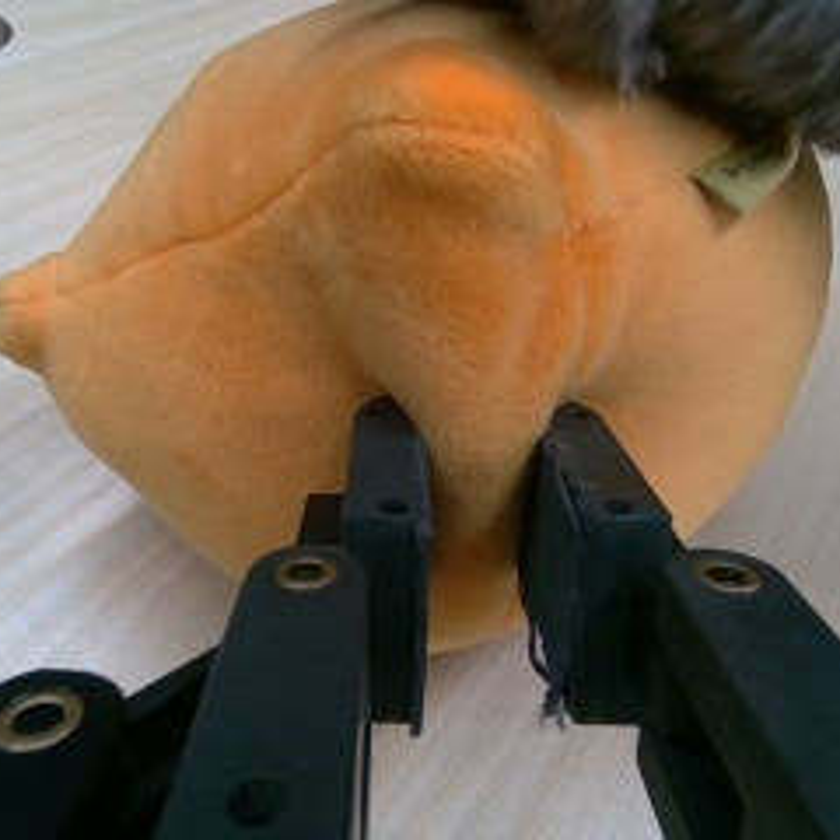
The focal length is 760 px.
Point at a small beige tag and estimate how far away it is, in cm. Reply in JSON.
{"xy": [747, 169], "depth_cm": 9.9}
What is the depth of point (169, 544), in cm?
16.6
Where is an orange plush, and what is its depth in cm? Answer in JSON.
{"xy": [470, 236], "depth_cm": 8.1}
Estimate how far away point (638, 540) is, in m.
0.073
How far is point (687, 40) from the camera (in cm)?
9.3
